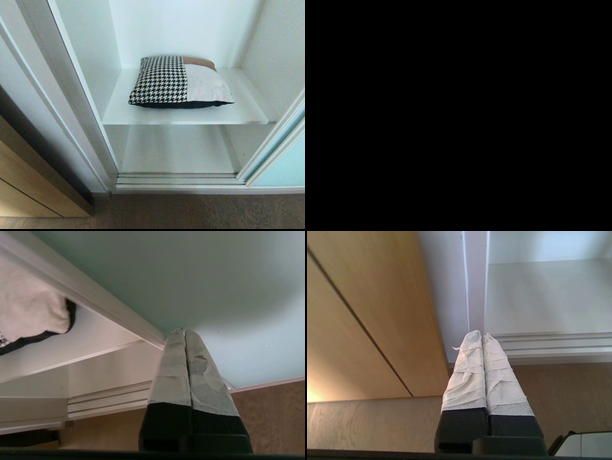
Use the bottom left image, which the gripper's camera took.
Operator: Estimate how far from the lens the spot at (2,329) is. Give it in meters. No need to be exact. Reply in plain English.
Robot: The distance from the camera to the spot at (2,329) is 0.44 m.
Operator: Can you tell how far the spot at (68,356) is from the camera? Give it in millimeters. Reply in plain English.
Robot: The camera is separated from the spot at (68,356) by 482 mm.
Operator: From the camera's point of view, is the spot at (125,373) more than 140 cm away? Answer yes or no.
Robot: No.
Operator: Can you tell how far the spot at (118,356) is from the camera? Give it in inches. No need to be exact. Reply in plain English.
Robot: The spot at (118,356) is at a depth of 39 in.
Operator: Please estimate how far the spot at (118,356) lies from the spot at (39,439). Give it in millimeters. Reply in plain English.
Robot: The distance separating the spot at (118,356) and the spot at (39,439) is roughly 577 mm.
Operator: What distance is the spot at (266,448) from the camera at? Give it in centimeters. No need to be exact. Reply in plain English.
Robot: The estimated depth of the spot at (266,448) from the camera is 73 cm.
